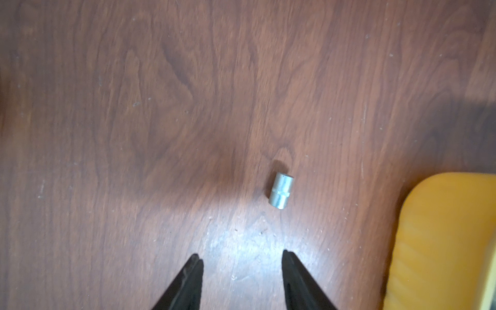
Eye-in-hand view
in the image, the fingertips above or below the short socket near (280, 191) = Below
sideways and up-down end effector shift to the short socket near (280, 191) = Right 3 cm and up 1 cm
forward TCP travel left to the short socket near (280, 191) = 4 cm
